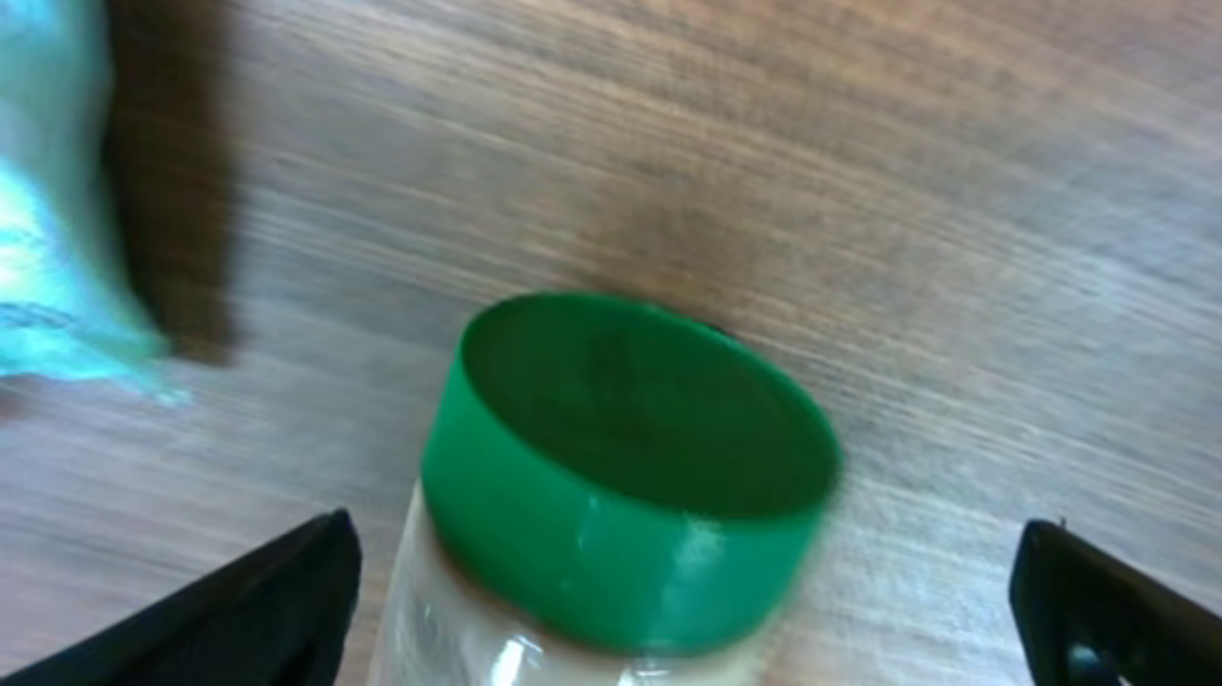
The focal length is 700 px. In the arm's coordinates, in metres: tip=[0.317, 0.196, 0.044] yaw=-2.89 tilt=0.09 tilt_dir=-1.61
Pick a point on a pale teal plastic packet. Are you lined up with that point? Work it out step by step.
Pale teal plastic packet: pixel (78, 332)
Where the gripper would land: (679, 365)
Gap right in the picture ≈ -0.109 m
Gap up in the picture ≈ 0.015 m
Picture right, in the arm's axes = (cos(yaw), sin(yaw)) = (cos(-2.89), sin(-2.89)) = (-0.969, -0.249)
Picture up, in the arm's axes = (-sin(yaw), cos(yaw)) = (0.249, -0.969)
Move = gap right × picture right + gap up × picture up = -0.109 × (-0.969, -0.249) + 0.015 × (0.249, -0.969) = (0.109, 0.013) m
Goal = tip + move = (0.317, 0.196) + (0.109, 0.013) = (0.426, 0.209) m
Distance to move = √(0.109² + 0.013²) = 0.110 m
Lined up (within 0.02 m)? 0.110 ≥ 0.02, so no
